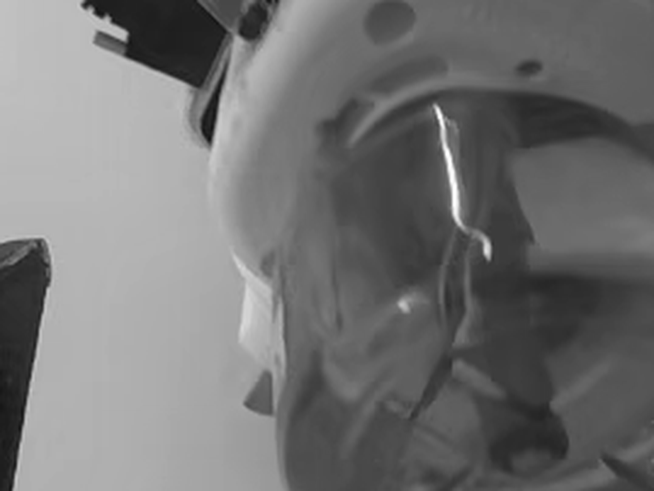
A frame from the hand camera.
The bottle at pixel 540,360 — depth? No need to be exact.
3 inches
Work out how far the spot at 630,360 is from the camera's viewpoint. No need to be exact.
3 inches
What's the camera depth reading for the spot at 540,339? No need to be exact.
3 inches
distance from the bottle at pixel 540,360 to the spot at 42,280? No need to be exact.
2 inches
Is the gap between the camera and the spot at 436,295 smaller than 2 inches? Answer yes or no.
no
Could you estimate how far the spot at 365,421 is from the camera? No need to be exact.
3 inches
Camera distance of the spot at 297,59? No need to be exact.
4 inches
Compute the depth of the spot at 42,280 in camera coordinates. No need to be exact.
4 inches
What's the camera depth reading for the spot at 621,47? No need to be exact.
4 inches
